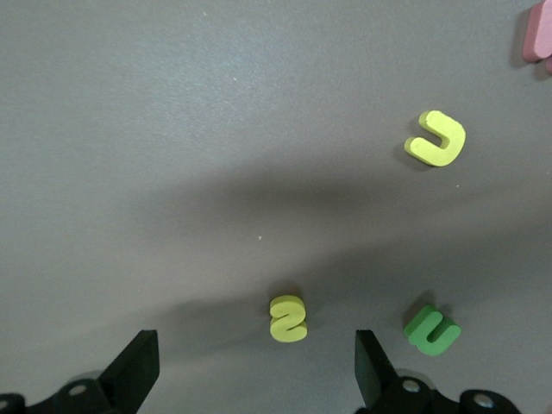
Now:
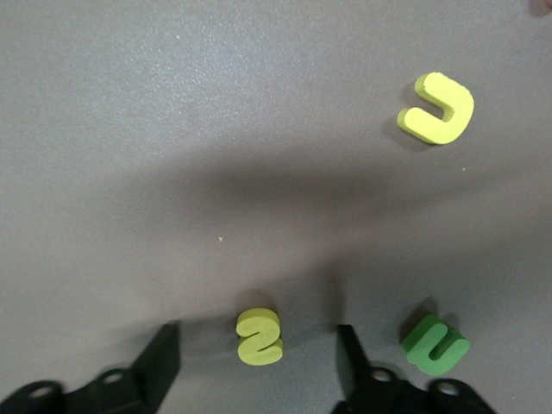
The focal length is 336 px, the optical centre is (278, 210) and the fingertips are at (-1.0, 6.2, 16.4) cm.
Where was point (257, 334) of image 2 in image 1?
[287, 316]
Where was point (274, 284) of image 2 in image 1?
[301, 275]
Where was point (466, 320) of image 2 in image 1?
[458, 310]
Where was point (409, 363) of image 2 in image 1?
[410, 344]
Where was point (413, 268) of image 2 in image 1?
[415, 266]
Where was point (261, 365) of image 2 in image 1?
[289, 342]
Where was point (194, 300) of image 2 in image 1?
[236, 287]
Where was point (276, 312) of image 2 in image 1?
[302, 299]
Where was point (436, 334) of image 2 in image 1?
[433, 321]
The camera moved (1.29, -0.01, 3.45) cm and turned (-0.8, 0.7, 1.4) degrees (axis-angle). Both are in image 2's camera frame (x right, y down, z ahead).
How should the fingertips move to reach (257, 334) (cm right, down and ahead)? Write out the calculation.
Match in image 1: (287, 316)
Lens distortion: small
With the camera's turn undone = (287, 316) rotated by (0.8, -0.7, -1.4) degrees = (285, 311)
Disparity in x = 285 − 257 = 28 px
Pixels from centre = 285 − 278 = 7 px
Depth = (focal length × move right − pixels from centre × move ahead) / disparity = (336 × 1.29 − 7 × 3.45) / 28 = (433.44 − 24.15) / 28 = 409.29 / 28 = 14.6 cm
Right of the camera = (x − centre x) × depth / focal length = (257 − 278) × 14.6 / 336 = -0.9 cm
Down from the camera = (y − centre y) × depth / focal length = (334 − 210) × 14.6 / 336 = 5.4 cm
Offset = (right, down, depth) − fingertips = (-0.9, 5.4, 14.6) − (-1.0, 6.2, 16.4) = (0.1, -0.8, -1.8) cm
Would the fingertips close on that exact spot? yes
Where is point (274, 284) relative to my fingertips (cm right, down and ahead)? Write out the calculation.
Match in image 1: (301, 275)
Lens distortion: small
With the camera's turn undone = (301, 275) rotated by (0.8, -0.7, -1.4) degrees = (298, 270)
Disparity in x = 298 − 274 = 24 px
Pixels from centre = 298 − 278 = 20 px
Depth = (focal length × move right − pixels from centre × move ahead) / disparity = (336 × 1.29 − 20 × 3.45) / 24 = (433.44 − 69) / 24 = 364.44 / 24 = 15.2 cm
Right of the camera = (x − centre x) × depth / focal length = (274 − 278) × 15.2 / 336 = -0.2 cm
Down from the camera = (y − centre y) × depth / focal length = (284 − 210) × 15.2 / 336 = 3.3 cm
Offset = (right, down, depth) − fingertips = (-0.2, 3.3, 15.2) − (-1.0, 6.2, 16.4) = (0.8, -2.9, -1.2) cm
Would the fingertips close on that exact spot? no
